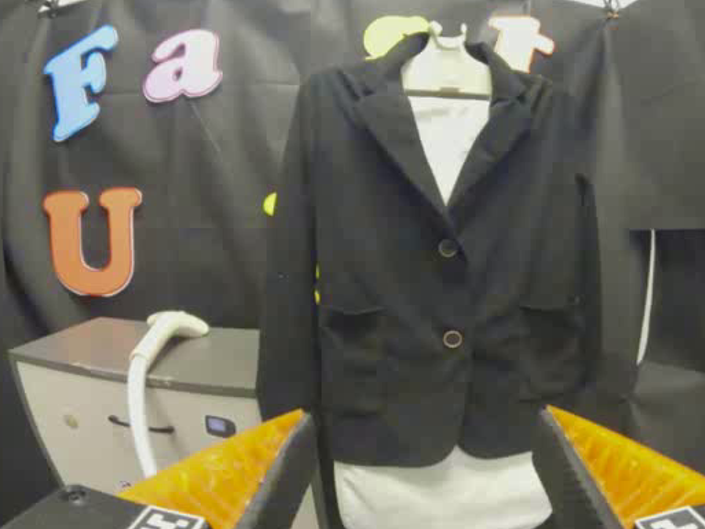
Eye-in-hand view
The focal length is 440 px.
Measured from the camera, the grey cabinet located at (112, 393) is 55.6 cm away.
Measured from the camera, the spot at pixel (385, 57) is 57.7 cm away.
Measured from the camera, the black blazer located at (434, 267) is 52.9 cm away.
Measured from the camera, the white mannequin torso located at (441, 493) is 52.9 cm away.
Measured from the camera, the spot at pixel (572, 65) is 101.3 cm away.
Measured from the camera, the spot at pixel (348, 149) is 53.8 cm away.
